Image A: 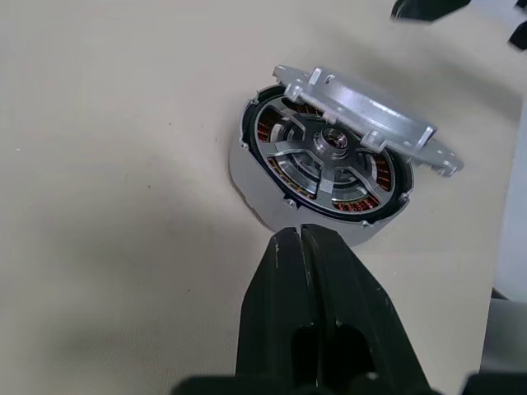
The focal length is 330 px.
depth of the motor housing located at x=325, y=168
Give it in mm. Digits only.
149
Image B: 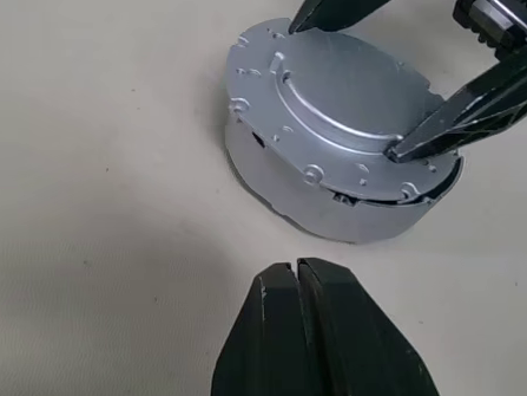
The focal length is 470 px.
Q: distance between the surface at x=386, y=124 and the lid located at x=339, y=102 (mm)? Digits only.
18
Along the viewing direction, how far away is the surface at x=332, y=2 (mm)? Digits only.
182
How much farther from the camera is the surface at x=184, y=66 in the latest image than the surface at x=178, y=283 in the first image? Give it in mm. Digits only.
73
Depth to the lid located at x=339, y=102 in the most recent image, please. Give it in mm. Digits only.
168
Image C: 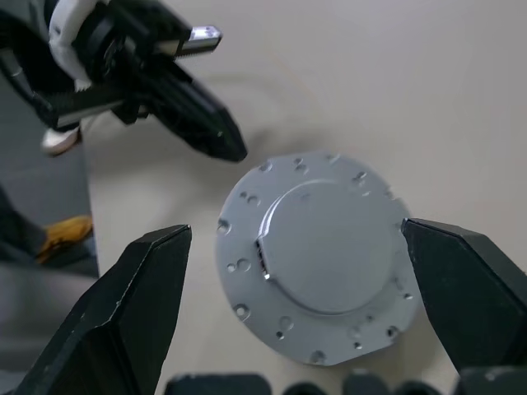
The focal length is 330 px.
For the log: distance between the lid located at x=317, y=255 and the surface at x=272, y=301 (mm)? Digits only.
23
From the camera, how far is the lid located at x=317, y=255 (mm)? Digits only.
120
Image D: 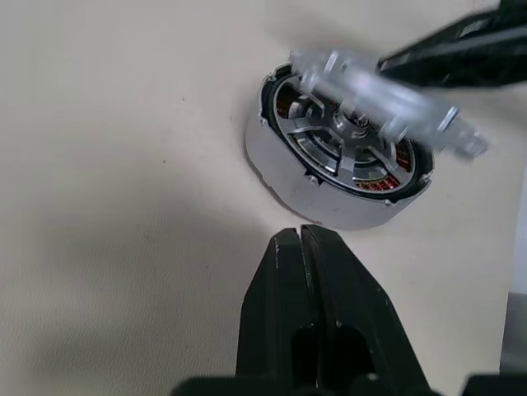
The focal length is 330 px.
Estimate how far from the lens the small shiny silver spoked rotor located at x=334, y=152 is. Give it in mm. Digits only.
136
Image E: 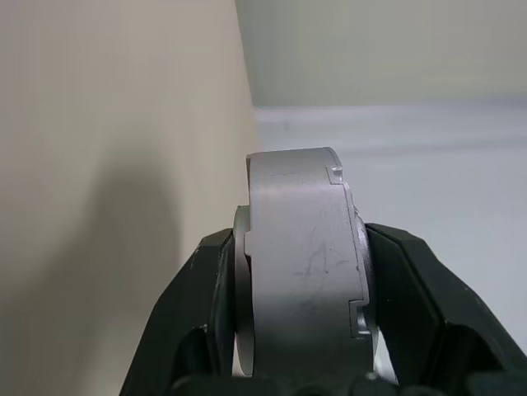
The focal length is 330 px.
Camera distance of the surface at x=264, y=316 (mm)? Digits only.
73
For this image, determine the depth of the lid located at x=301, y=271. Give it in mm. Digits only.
76
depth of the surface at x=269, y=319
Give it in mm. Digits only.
73
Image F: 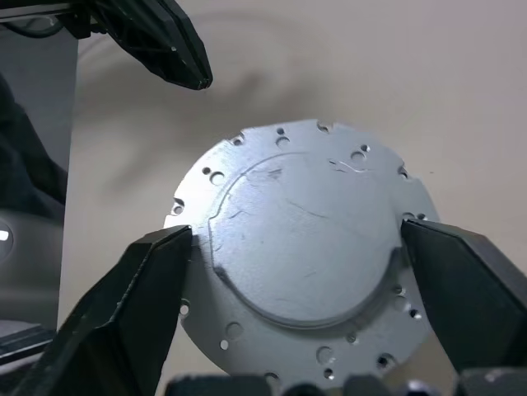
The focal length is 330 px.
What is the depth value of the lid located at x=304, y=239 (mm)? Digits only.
93
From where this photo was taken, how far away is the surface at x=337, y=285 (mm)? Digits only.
88
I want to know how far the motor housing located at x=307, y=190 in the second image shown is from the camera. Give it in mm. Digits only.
156
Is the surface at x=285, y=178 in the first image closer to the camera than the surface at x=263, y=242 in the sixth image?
no
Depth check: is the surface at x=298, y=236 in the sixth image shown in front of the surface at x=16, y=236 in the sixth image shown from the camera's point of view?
yes
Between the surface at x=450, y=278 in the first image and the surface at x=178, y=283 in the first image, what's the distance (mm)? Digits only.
138
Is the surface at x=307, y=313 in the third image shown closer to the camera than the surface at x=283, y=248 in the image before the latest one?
no
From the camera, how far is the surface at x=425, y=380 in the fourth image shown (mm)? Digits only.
54
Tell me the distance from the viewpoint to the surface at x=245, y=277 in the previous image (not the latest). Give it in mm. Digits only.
83
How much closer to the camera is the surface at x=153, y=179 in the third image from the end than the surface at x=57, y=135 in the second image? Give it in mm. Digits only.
32
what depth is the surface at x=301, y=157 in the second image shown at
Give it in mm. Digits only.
154
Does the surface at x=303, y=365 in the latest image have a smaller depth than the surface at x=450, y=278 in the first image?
yes
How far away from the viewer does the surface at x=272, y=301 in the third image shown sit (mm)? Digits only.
113
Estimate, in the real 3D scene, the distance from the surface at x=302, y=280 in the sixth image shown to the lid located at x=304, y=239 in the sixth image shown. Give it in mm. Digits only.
12
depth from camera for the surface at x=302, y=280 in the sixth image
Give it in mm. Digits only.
89
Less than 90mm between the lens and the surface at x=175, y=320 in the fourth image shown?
no
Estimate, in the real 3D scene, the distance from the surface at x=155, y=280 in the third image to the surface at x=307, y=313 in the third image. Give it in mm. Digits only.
61
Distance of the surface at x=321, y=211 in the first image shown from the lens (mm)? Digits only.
137
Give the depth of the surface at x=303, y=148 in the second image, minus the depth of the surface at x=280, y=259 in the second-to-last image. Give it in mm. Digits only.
80
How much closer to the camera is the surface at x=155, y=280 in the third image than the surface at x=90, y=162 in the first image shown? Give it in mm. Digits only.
67
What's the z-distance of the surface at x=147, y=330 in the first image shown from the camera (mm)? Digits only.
116
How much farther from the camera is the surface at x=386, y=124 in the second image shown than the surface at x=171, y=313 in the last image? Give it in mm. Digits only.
83
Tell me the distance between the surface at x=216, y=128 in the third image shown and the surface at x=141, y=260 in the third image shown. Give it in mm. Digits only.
108
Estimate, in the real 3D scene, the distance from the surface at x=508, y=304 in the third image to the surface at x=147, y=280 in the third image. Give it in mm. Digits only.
72
